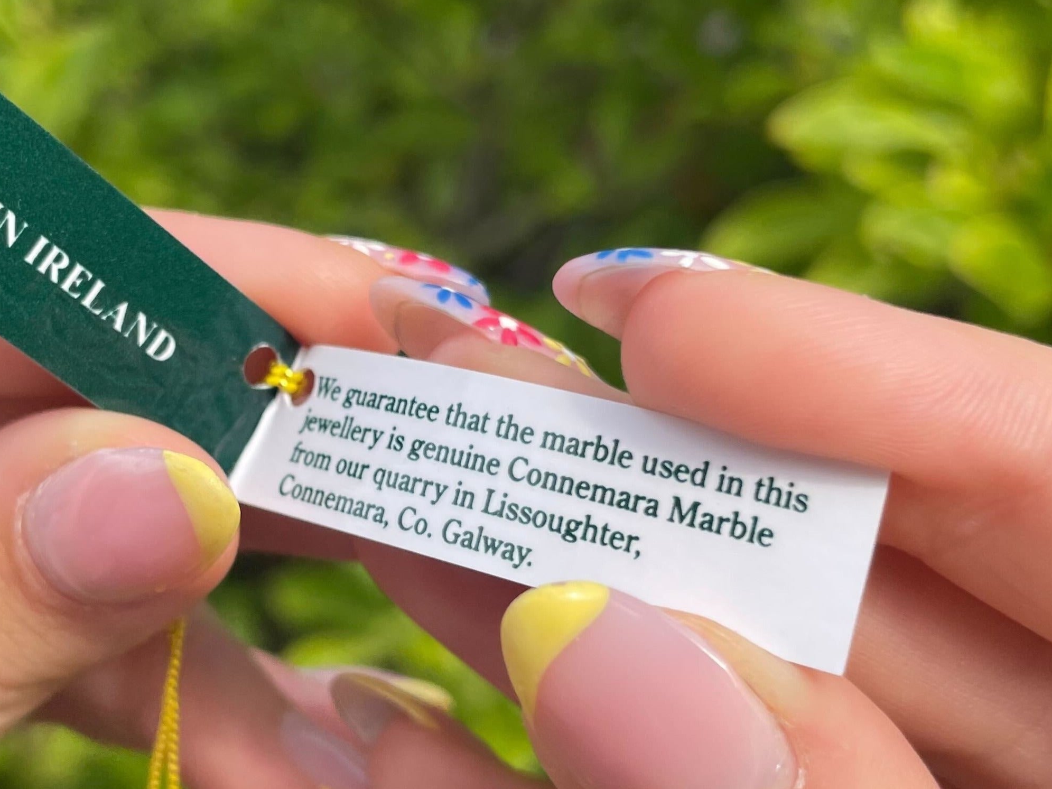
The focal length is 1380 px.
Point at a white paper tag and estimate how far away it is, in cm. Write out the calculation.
Position in the image: (571, 495)
Edges: (265, 420), (865, 565)
Size in the image = √((865 - 265)² + (565 - 420)²) = 617 px
Physical size ≈ 3.4 cm
Distance from the camera = focal length · physical size / size in the image = 1380 · 3.4 / 617 = 7.6 cm
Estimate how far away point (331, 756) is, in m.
0.117
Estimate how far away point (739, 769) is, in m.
0.068
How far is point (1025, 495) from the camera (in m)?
0.078
